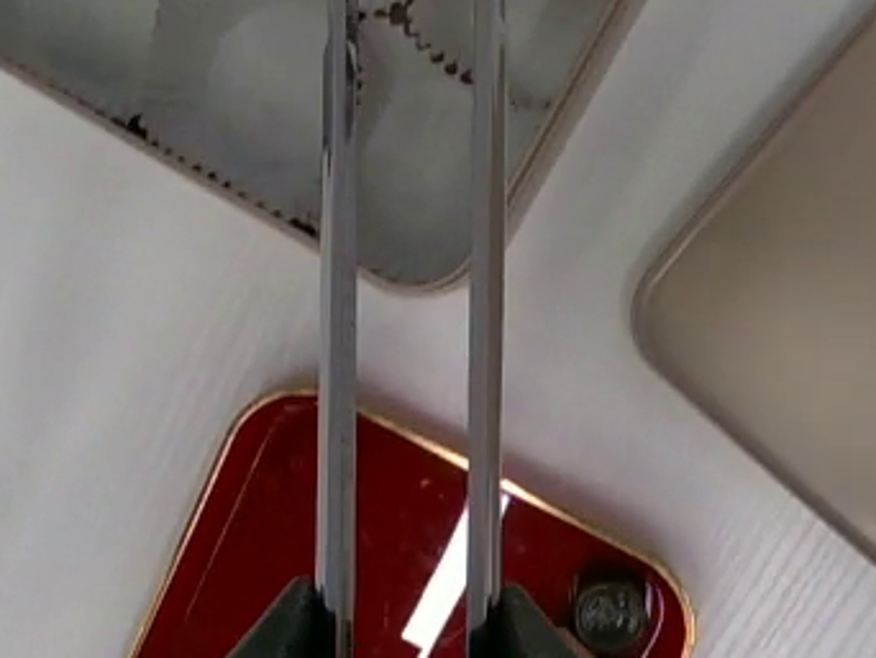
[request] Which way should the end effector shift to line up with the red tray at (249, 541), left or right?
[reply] Left.
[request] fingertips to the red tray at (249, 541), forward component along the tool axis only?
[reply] About 0.129 metres.
